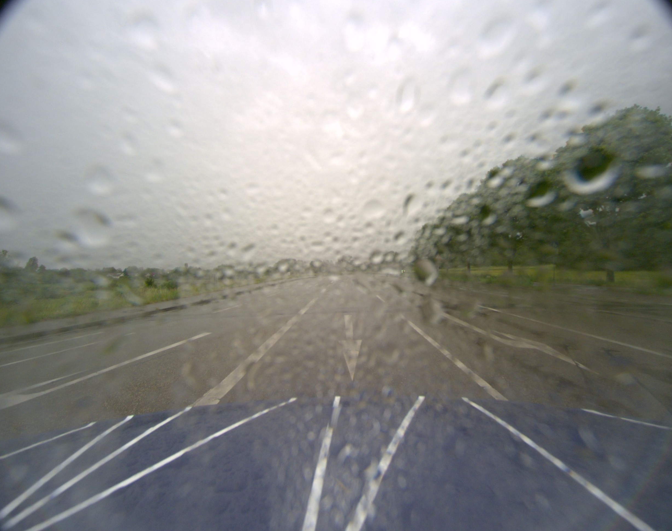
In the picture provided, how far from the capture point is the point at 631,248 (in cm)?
4118

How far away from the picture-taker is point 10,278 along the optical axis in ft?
97.8

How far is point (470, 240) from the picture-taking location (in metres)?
35.4

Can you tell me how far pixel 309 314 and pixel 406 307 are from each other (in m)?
3.93

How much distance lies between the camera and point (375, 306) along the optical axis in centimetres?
1063

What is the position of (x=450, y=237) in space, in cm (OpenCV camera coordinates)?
(1702, -405, 3680)

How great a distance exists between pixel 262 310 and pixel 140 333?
14.3ft

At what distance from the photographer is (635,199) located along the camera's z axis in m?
14.8

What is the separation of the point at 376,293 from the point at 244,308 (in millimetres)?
8046

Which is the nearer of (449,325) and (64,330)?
(449,325)

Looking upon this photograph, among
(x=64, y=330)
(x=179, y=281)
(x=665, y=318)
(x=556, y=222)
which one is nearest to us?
(x=665, y=318)

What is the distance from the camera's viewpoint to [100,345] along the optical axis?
6487 mm

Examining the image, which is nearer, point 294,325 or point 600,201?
point 294,325

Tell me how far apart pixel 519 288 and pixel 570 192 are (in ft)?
21.4

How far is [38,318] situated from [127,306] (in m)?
2.96

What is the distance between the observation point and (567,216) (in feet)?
51.5

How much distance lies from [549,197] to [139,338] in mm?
24047

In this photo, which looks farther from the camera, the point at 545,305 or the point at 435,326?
the point at 545,305

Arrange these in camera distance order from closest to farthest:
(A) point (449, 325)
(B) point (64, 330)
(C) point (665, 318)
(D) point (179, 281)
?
(A) point (449, 325), (C) point (665, 318), (B) point (64, 330), (D) point (179, 281)

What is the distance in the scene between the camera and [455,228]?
28.6 meters

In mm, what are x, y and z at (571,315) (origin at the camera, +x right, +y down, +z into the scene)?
(7445, 1587, 7727)

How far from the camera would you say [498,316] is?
7.84 metres

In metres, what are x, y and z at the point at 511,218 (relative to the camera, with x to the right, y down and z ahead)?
(16.42, -4.33, 23.23)
